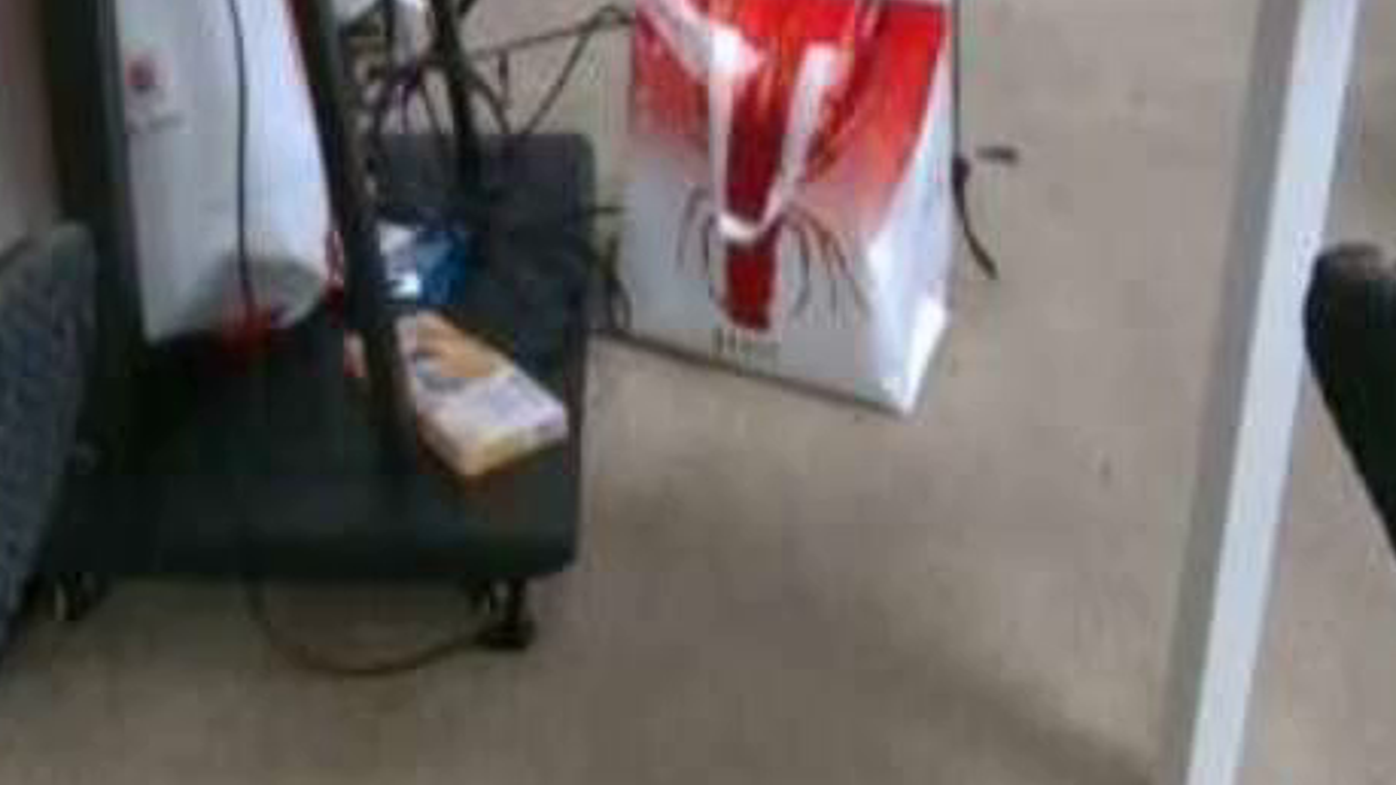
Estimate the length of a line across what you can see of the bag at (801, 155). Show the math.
Real size: about 28.9 cm
Opposite edges: (629, 144), (947, 166)
Size in the image = sqrt((947 - 629)^2 + (166 - 144)^2) = 319 px
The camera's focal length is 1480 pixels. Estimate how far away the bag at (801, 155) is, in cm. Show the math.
Depth = focal length * real size / size in the image = 1480 * 28.9 / 319 = 134.1 cm
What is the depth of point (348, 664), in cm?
104.9
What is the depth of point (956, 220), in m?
1.684
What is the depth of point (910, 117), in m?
1.267
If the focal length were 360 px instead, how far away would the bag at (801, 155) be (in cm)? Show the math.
Depth = focal length * real size / size in the image = 360 * 28.9 / 319 = 32.6 cm
